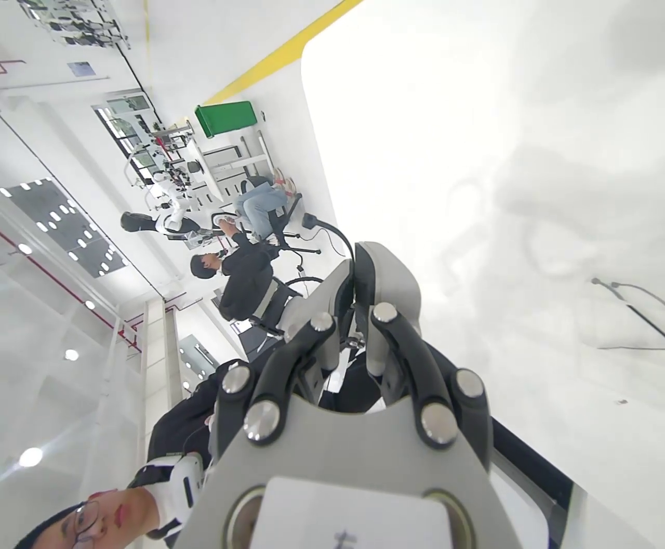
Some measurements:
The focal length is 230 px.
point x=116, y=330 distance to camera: 4910 mm.
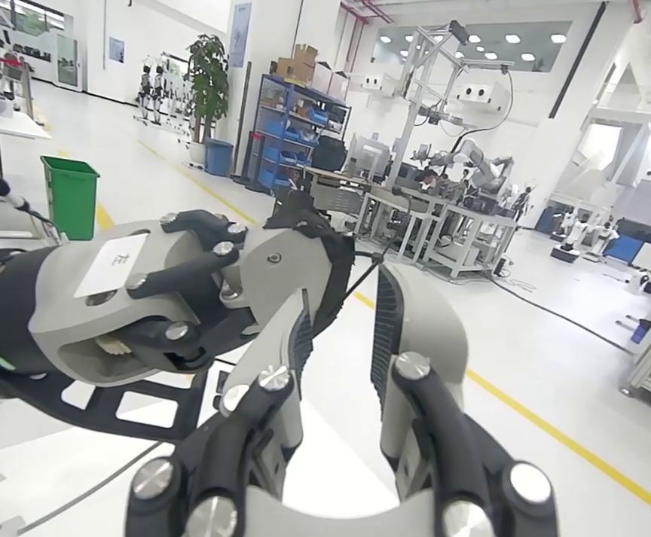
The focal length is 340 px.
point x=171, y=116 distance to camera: 6178 mm.
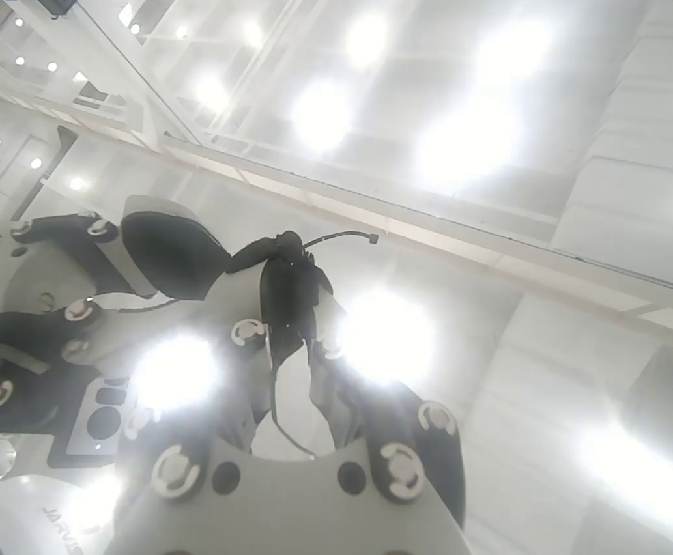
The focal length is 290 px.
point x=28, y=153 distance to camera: 4352 mm.
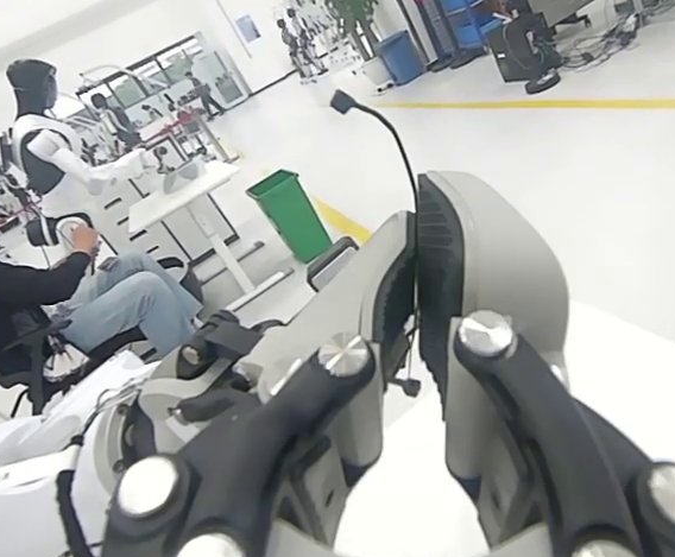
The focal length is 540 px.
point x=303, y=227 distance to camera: 2780 mm.
